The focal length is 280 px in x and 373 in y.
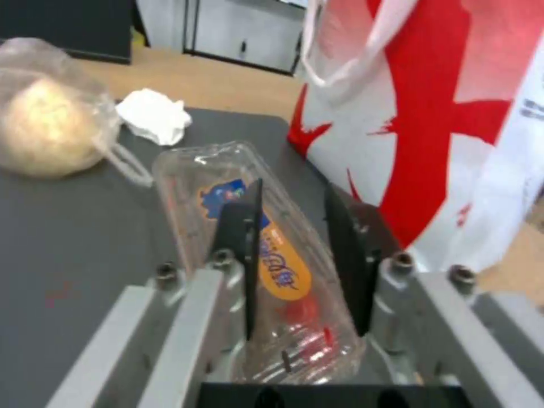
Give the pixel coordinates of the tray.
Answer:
(283, 266)

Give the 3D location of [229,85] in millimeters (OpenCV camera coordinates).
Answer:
(-87, -190, 591)

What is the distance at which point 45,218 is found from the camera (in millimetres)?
214

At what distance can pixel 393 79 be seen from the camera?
260 millimetres

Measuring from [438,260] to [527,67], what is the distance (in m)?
0.139

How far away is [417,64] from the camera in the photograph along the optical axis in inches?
9.46

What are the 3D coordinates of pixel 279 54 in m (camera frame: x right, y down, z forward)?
(0.117, -1.487, 3.652)

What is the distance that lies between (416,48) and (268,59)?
3623mm

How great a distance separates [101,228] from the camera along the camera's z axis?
0.736 ft

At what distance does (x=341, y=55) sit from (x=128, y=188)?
240 millimetres

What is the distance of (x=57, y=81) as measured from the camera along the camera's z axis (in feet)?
0.799

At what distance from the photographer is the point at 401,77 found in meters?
0.254

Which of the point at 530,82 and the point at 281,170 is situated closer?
the point at 530,82

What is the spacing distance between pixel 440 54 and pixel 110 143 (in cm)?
30.2

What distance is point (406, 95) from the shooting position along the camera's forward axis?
0.837ft

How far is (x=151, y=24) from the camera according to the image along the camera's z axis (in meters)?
2.727

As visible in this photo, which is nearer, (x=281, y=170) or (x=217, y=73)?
(x=281, y=170)
